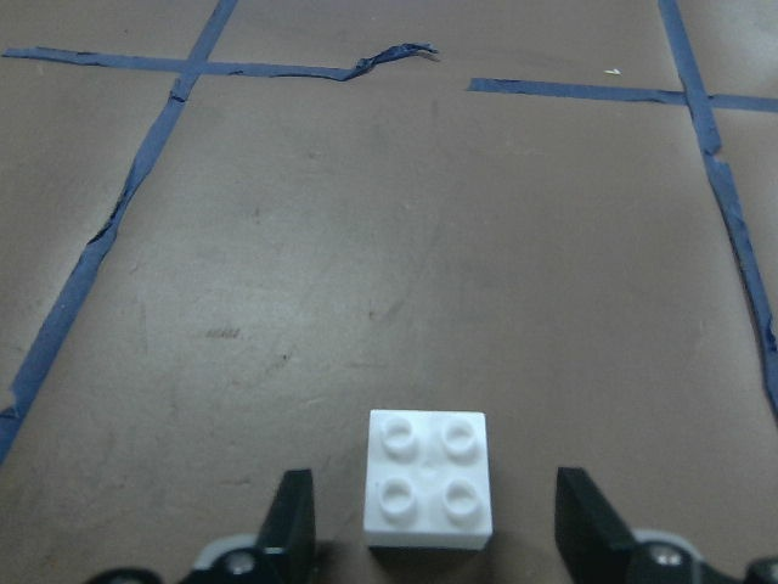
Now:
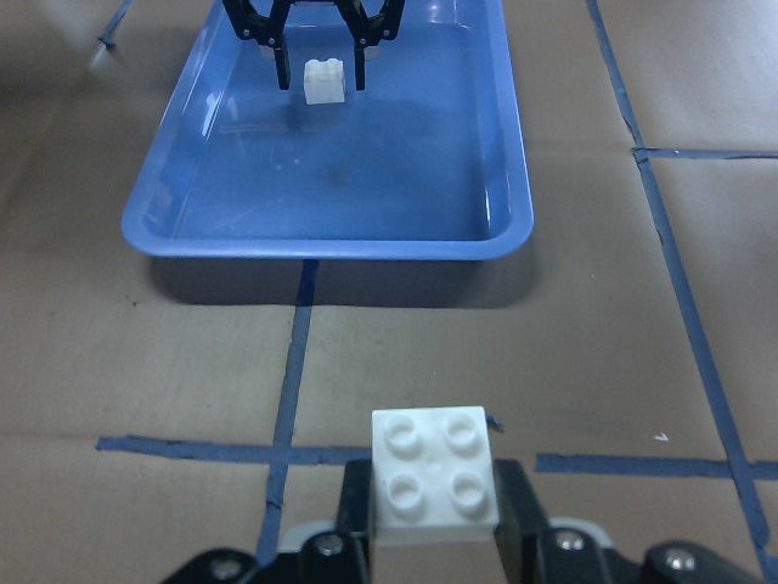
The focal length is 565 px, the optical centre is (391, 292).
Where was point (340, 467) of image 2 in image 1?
[257, 84]
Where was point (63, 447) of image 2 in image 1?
out of view
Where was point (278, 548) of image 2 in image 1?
[175, 133]
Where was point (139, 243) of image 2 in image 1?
out of view
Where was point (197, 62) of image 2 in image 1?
out of view
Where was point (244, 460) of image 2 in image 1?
[156, 75]
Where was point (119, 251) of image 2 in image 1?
out of view
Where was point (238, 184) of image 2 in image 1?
out of view
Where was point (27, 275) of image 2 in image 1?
out of view
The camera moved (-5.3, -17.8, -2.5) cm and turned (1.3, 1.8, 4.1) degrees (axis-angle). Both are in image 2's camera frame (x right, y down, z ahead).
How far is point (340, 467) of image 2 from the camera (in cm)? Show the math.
Match in image 1: (257, 84)
Lens distortion: small
With the camera's turn undone = (257, 84) rotated by (-1.3, -1.8, -4.1) degrees = (225, 107)
Disparity in y = 107 - 467 = -360 px
Pixels from centre = 107 - 292 = -185 px
Depth = (focal length × move down - pixels from centre × move ahead) / disparity = (565 × (-17.8) - (-185) × (-2.5)) / (-360) = (-10057 - 462.5) / (-360) = -10519.5 / (-360) = 29.2 cm
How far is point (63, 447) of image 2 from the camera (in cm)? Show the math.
Match in image 1: out of view, so can't triangulate
Depth by eye ≈ 30.4 cm
